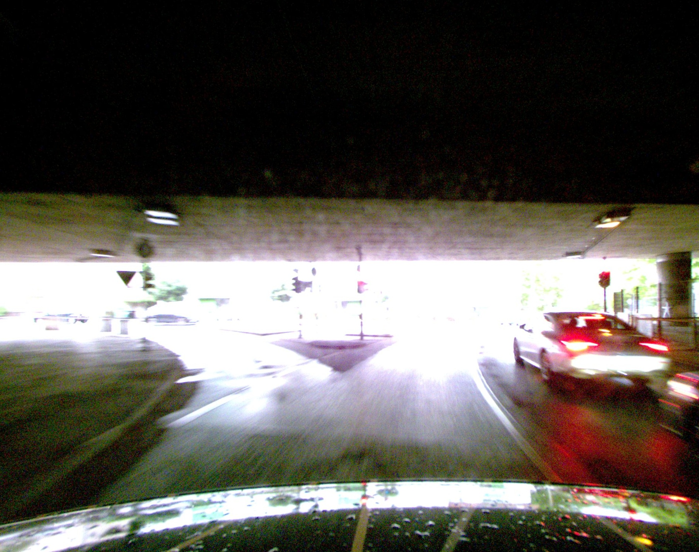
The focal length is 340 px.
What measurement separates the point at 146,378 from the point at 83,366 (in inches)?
134

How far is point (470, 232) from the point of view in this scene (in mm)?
12906

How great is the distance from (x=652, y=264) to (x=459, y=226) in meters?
47.0

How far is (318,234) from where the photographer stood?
12824 mm

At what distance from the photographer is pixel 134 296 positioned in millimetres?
41677

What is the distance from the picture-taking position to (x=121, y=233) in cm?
1252

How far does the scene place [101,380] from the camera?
7.80 metres

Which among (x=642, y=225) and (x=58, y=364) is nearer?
(x=58, y=364)

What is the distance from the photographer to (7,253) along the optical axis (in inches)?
634

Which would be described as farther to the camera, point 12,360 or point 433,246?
point 433,246

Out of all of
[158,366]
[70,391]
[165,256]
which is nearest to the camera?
[70,391]

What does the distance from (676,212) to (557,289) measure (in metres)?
55.1

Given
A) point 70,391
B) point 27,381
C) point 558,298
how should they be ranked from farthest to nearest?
point 558,298, point 27,381, point 70,391

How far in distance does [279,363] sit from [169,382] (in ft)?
10.1

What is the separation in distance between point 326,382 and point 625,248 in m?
18.5

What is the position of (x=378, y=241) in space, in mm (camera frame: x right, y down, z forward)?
(1239, -1350, 13850)

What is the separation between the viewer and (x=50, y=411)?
547 cm

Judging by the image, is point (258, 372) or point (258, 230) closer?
point (258, 372)

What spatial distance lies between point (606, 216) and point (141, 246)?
1603 centimetres

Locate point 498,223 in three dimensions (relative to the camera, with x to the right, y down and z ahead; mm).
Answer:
(5252, -1803, 11627)

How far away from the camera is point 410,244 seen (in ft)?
49.3

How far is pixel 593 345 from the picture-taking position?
5305 millimetres

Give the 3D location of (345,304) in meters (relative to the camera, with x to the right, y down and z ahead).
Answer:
(-0.33, 4.02, 46.63)
